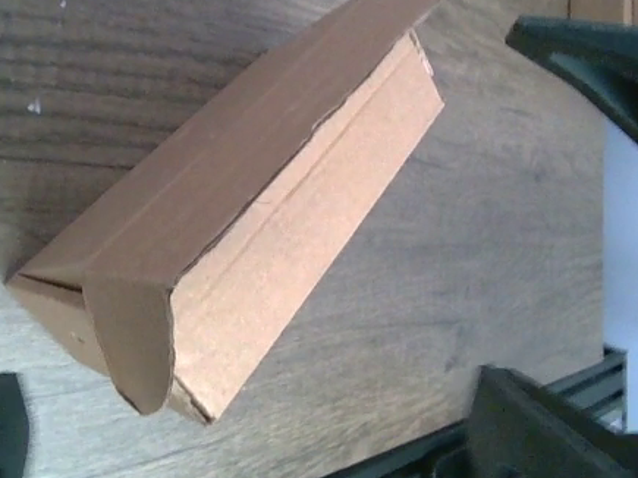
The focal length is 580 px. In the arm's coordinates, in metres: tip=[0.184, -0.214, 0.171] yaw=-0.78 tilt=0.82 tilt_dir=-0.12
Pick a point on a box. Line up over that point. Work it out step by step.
Box: at (170, 288)
Going straight down, the gripper lands at: (141, 361)
Offset right in the image ≈ 0.000 m
Offset up in the image ≈ 0.017 m
Image right, in the arm's axes = (cos(yaw), sin(yaw)) = (cos(-0.78), sin(-0.78)) = (0.711, -0.703)
Image up, in the arm's axes = (-sin(yaw), cos(yaw)) = (0.703, 0.711)
Move = offset right × image right + offset up × image up = 0.000 × (0.711, -0.703) + 0.017 × (0.703, 0.711) = (0.012, 0.012) m
Goal = tip + move = (0.184, -0.214) + (0.012, 0.012) = (0.196, -0.202) m
Distance to move = √(0.012² + 0.012²) = 0.017 m
Lined up already (within 0.02 m)? 0.017 < 0.02, so yes
